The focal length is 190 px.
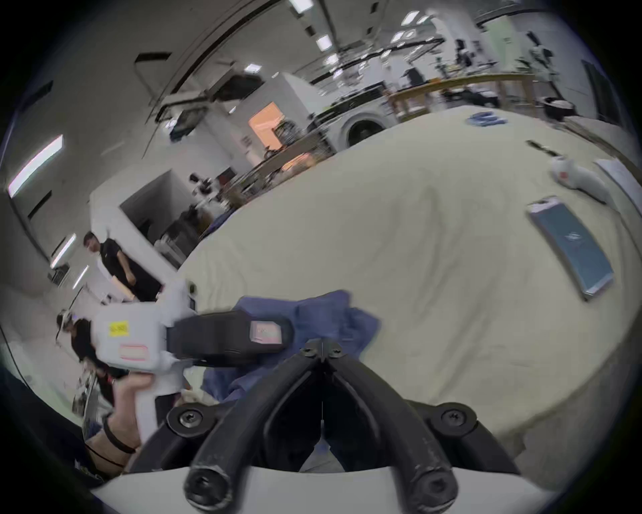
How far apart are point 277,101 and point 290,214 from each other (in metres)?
6.529

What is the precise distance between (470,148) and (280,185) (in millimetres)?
1009

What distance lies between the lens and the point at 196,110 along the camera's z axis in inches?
149.26

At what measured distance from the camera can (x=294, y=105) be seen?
4779 millimetres

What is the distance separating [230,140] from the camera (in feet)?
16.605

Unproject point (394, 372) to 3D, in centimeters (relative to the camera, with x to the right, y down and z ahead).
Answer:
(6.9, 11.0, 15.1)

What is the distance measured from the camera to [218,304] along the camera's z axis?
430 mm

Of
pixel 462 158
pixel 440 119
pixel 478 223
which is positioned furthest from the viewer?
pixel 440 119

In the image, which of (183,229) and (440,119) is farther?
(183,229)

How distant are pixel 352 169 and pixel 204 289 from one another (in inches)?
25.64

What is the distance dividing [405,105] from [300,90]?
5.824m

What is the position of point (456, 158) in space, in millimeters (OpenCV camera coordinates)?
(315, -230, 328)

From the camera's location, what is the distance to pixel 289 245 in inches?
17.41

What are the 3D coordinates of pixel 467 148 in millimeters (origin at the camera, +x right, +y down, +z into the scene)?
(368, -272, 330)

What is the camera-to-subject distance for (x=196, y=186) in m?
3.340

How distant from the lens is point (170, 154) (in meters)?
3.737

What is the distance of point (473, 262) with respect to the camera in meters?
0.174

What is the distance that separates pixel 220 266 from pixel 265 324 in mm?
523

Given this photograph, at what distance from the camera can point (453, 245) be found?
205 millimetres

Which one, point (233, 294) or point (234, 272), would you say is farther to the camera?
point (234, 272)

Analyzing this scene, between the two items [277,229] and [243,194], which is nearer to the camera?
[277,229]

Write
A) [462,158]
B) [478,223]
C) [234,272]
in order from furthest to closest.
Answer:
1. [234,272]
2. [462,158]
3. [478,223]

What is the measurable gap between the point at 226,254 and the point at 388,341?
647mm
